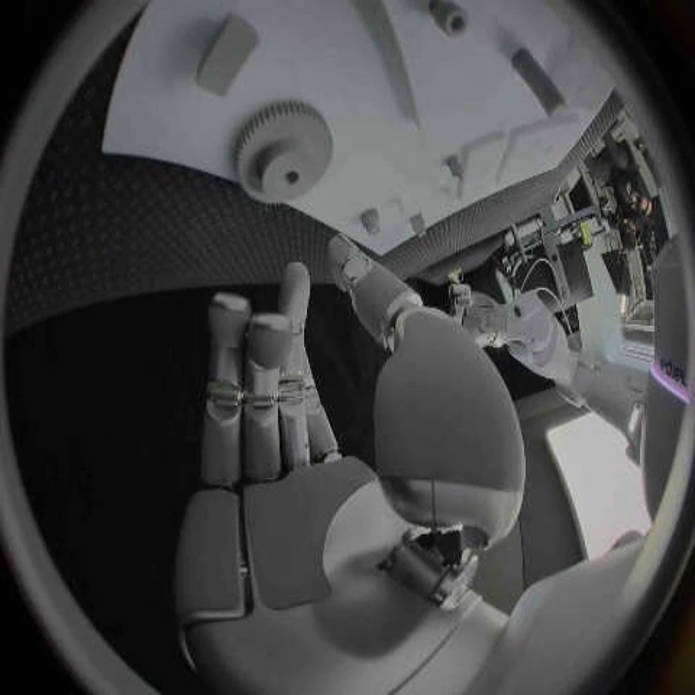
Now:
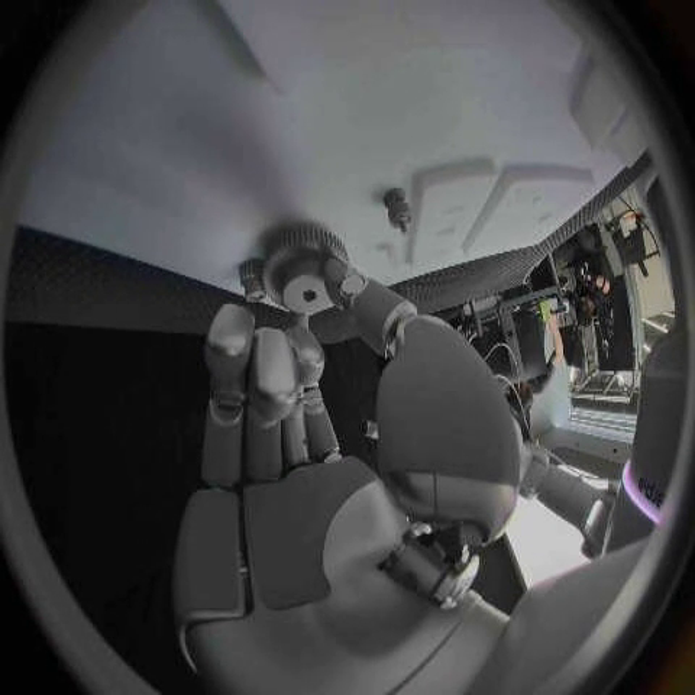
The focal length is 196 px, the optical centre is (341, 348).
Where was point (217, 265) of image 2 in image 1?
[347, 214]
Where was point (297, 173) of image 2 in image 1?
[408, 156]
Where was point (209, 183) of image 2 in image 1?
[366, 163]
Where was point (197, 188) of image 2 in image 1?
[359, 166]
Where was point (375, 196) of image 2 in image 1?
[442, 161]
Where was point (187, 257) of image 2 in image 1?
[333, 208]
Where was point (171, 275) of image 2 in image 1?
[312, 225]
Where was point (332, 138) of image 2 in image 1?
[426, 139]
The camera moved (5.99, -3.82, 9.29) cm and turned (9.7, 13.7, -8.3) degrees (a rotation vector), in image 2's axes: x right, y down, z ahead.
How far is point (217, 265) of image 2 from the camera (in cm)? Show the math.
Same point in image 1: (347, 214)
Lens distortion: too large to triangulate
Estimated depth ≈ 11.9 cm
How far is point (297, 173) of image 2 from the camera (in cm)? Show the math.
Same point in image 1: (408, 156)
Lens distortion: too large to triangulate
Estimated depth ≈ 7.6 cm
